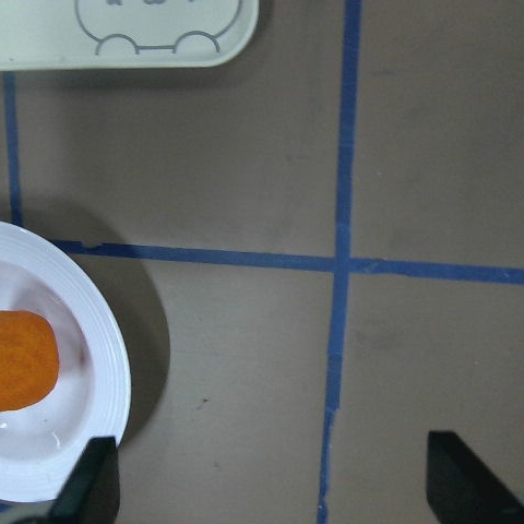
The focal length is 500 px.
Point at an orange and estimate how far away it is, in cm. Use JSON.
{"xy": [4, 359], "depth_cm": 33.2}
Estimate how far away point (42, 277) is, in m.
0.35
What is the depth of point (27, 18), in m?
0.35
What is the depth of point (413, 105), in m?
0.30
